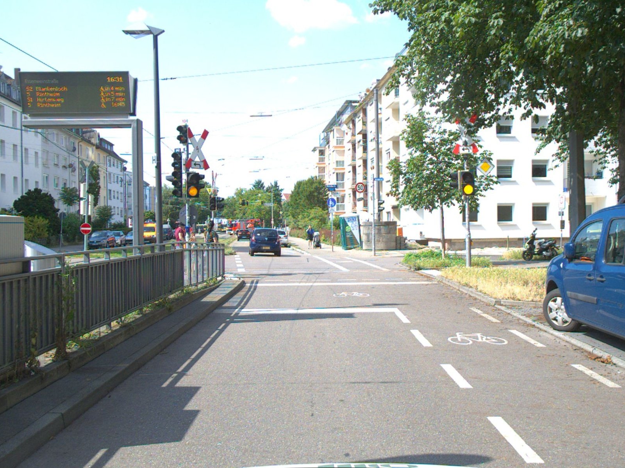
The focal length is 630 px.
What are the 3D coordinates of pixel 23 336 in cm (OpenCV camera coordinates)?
(-240, 82, 534)

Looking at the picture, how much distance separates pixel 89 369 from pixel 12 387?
1225 mm

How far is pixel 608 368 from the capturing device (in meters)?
6.75

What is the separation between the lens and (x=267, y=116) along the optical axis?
39.7 m

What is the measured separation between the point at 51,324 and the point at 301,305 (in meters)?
6.53

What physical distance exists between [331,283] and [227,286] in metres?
3.04

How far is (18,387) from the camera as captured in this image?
506 centimetres

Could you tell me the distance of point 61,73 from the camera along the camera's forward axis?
9612mm

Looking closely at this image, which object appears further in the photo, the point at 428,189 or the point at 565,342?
the point at 428,189

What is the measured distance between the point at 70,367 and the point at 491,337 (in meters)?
5.45

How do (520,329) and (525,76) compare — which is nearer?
(520,329)

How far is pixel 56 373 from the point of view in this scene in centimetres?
566

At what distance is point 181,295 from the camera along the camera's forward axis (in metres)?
11.2

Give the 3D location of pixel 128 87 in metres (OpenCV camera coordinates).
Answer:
(-2.80, -2.13, 9.70)

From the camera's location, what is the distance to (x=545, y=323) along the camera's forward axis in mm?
9778

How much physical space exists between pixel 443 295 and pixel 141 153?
7.16 meters

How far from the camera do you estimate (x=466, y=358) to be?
7.26m

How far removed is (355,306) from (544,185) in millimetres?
33244

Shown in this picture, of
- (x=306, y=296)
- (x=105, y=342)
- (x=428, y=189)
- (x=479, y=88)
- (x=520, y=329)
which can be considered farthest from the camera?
(x=428, y=189)

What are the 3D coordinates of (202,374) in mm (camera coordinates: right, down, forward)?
(-1138, 1401, 6614)

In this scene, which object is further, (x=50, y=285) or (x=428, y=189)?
(x=428, y=189)

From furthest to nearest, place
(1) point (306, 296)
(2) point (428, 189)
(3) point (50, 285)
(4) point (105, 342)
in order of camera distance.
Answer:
(2) point (428, 189), (1) point (306, 296), (4) point (105, 342), (3) point (50, 285)

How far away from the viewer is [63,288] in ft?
20.3
